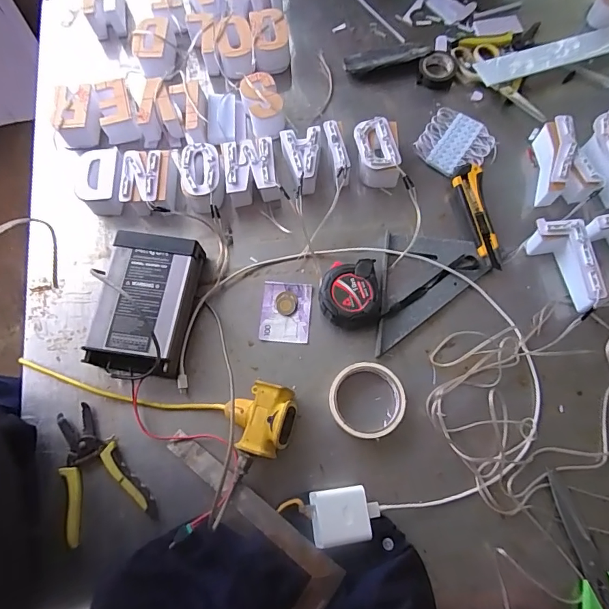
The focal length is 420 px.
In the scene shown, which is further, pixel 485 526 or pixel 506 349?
pixel 506 349

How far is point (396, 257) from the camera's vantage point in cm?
58.7

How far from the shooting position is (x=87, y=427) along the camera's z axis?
0.528 metres

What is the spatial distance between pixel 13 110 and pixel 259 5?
4.914 feet

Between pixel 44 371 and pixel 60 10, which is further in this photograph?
pixel 60 10

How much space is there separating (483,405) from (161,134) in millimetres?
610

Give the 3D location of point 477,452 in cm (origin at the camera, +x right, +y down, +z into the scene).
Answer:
(20.9, 17.8, 51.1)

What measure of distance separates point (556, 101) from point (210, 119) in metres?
0.571

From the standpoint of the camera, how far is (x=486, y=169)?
0.626 meters

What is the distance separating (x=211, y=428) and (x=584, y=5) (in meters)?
0.920

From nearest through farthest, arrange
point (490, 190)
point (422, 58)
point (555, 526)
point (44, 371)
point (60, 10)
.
point (555, 526) < point (44, 371) < point (490, 190) < point (422, 58) < point (60, 10)

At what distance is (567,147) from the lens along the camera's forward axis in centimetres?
59.8

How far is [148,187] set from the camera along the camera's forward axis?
0.596 m

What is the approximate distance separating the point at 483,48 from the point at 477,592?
791 mm

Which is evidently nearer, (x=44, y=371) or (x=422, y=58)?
(x=44, y=371)

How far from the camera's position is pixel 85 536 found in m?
0.485

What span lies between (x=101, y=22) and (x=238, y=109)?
0.994ft

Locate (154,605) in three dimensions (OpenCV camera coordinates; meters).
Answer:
(-0.160, 0.321, 0.451)

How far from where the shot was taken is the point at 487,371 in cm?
53.7

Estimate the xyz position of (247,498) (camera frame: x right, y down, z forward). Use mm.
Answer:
(-66, 224, 488)

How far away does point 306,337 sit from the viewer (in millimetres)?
565

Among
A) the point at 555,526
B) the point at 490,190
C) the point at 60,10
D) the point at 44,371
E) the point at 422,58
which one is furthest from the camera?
the point at 60,10

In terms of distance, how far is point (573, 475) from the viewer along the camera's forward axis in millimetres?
503
